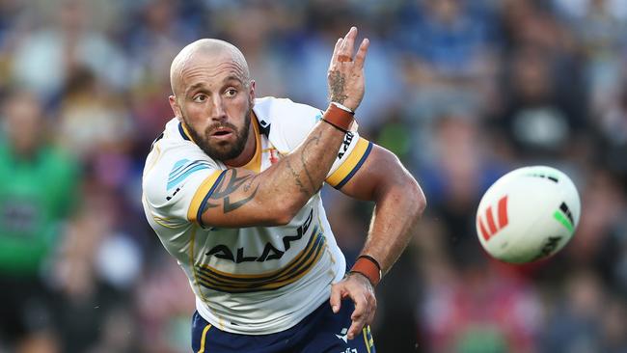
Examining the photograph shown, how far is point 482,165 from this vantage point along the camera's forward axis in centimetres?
2302

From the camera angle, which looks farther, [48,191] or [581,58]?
[581,58]

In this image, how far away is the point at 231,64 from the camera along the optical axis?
37.7ft

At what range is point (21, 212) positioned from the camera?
2127cm

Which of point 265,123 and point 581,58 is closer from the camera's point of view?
point 265,123

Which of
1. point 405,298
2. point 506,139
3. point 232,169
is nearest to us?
point 232,169

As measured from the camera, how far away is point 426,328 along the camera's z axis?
21.3m

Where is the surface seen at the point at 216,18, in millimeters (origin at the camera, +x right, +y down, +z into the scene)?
(-1107, -1802, 26516)

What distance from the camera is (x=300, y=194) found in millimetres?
10555

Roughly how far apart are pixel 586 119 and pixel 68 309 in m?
7.01

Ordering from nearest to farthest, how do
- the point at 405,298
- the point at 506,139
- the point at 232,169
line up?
the point at 232,169 < the point at 405,298 < the point at 506,139

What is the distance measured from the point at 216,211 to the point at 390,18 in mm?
16694

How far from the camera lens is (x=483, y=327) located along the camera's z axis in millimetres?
21500

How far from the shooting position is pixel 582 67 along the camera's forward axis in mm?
25937

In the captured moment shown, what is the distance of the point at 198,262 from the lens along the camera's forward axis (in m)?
12.3

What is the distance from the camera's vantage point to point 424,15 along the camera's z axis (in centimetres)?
2586

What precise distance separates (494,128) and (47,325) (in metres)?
5.87

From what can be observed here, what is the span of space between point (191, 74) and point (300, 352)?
186 cm

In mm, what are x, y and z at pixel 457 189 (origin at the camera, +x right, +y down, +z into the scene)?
(1388, 125, 22344)

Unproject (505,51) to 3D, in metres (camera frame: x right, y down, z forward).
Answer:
(2.16, -1.40, 26.03)

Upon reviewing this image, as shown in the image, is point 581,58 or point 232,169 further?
point 581,58

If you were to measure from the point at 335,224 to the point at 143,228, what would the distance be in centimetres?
223

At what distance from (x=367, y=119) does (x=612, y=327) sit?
389cm
